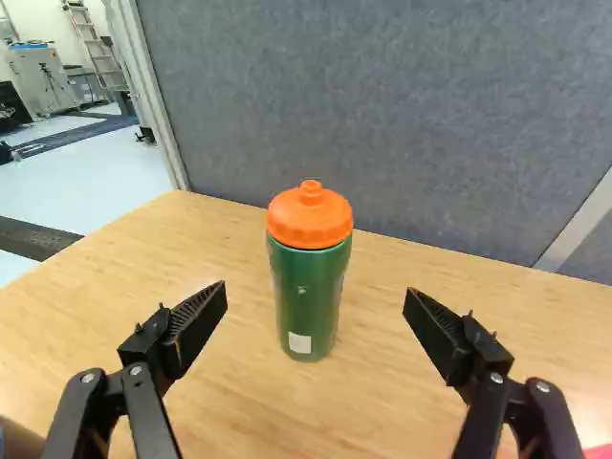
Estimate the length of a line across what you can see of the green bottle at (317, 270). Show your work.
Real size ≈ 6.1 cm
Edge pixels: (272, 270), (344, 270)
Size in pixels = 344 − 272 = 72 px
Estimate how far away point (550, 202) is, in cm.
38.0
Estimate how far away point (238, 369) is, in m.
0.277
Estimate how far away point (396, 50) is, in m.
0.330
